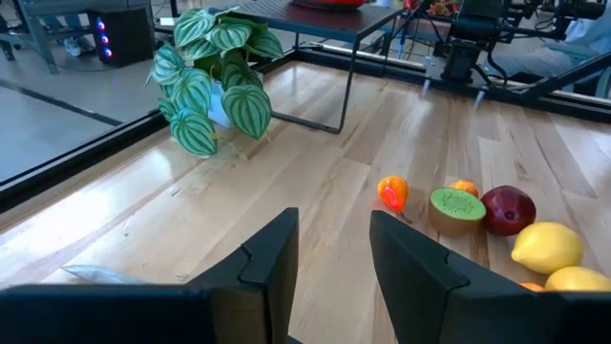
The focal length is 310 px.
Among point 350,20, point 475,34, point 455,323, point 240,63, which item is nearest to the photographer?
point 455,323

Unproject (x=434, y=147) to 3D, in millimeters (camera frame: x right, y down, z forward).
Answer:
(184, -39, 446)

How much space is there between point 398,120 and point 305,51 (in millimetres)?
354

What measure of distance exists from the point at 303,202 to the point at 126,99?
2708 mm

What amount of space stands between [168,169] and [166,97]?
95mm

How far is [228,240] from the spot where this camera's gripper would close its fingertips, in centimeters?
18.3

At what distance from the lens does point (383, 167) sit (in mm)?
389

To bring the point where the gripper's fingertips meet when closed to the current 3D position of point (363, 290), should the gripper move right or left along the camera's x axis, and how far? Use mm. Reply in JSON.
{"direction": "right", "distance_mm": 33}

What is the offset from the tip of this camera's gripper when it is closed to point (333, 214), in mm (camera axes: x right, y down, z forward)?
(16, 20, 200)

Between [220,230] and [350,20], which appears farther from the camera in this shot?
[350,20]

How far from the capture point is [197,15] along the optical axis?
1.250 ft

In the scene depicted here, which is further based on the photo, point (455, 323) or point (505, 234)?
point (505, 234)

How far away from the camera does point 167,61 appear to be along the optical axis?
38.5cm

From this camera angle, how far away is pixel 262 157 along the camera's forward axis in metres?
0.383

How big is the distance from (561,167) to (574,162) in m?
0.034

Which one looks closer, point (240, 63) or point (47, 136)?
point (240, 63)

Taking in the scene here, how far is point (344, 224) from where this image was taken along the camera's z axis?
29.9 centimetres

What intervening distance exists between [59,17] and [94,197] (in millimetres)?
3876

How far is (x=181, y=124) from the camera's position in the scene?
0.340 m

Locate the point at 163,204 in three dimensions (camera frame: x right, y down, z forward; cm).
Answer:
(-13.9, 2.9, 29.7)

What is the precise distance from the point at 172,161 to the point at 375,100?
37.9 cm

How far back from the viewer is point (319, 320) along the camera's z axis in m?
0.217

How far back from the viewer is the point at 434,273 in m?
0.064

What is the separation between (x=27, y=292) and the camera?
35mm

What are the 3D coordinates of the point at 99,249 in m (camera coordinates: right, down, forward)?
(-0.168, 0.061, 0.248)

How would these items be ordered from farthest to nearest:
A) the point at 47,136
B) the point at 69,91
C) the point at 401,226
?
the point at 69,91, the point at 47,136, the point at 401,226

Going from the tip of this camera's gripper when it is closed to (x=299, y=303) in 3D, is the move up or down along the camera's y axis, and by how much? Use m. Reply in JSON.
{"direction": "down", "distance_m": 0.075}
